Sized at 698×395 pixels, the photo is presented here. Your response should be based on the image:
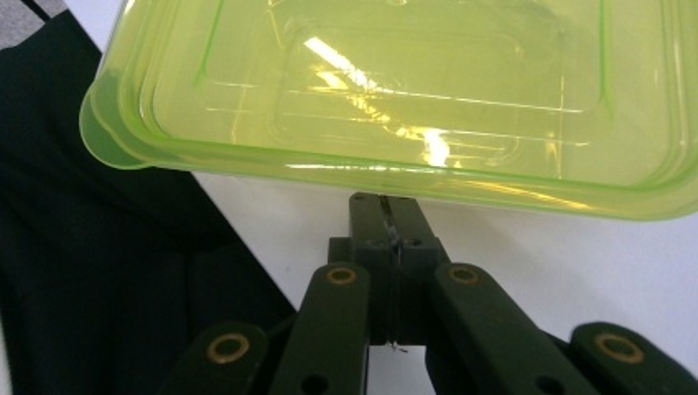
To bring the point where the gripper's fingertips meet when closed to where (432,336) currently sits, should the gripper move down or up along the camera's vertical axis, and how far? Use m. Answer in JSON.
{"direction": "down", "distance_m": 0.023}

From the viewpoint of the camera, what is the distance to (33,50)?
0.26m

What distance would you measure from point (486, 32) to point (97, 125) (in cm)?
18.0

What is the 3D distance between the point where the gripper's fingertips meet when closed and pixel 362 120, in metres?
0.07

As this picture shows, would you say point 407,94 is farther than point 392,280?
Yes

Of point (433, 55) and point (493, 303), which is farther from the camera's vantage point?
point (433, 55)

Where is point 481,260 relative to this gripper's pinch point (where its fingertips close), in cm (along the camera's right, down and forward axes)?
(4.2, 1.8, 2.3)

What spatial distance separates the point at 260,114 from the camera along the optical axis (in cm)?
17.6

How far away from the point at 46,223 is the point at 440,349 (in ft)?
0.84

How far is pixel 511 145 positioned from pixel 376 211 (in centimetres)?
9.7

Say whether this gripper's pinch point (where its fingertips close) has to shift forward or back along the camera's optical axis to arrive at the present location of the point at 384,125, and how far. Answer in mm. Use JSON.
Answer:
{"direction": "forward", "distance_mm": 58}

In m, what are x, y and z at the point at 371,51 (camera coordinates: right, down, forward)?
(0.011, -0.072, 0.176)

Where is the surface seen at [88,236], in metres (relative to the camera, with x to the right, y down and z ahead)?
(-0.164, 0.025, 0.224)

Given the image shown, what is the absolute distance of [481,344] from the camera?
5.4 centimetres

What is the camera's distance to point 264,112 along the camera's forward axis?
0.576 ft

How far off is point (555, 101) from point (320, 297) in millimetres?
159

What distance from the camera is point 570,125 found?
166mm

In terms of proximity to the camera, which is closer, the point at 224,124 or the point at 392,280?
the point at 392,280

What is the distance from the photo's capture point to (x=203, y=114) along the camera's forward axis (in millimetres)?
177

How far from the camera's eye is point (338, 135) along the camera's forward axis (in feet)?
0.56

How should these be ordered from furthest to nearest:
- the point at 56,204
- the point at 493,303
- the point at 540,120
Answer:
the point at 56,204 > the point at 540,120 > the point at 493,303

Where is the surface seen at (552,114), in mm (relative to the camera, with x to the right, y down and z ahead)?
(96, -39, 167)

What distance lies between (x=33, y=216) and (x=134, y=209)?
58 millimetres

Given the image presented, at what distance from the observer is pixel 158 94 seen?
6.93 inches

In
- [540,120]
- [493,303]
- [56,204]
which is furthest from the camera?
[56,204]

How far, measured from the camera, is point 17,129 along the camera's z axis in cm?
24.1

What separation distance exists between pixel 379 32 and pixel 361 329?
0.520 ft
